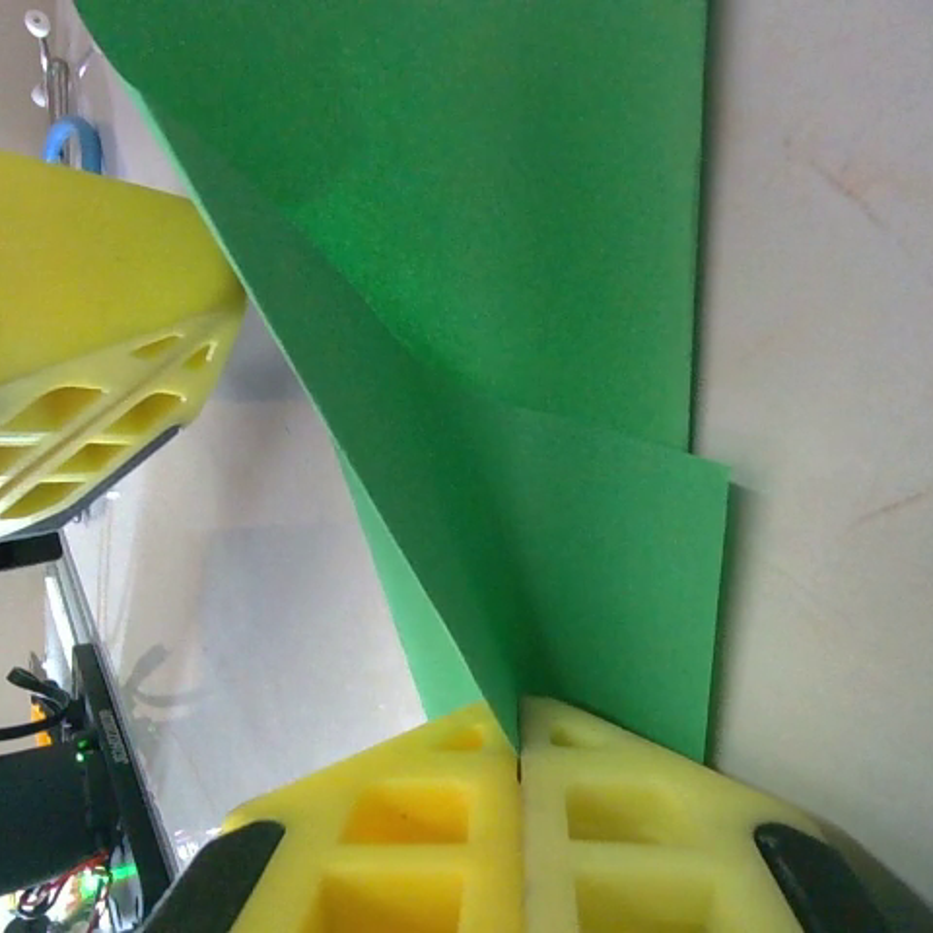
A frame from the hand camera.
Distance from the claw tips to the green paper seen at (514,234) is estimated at 0.06 meters.
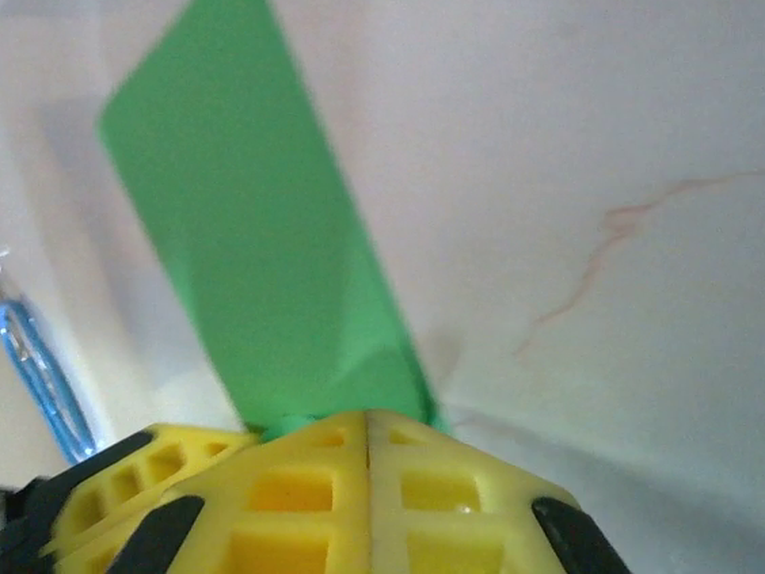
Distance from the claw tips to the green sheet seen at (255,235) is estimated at 0.06 meters.
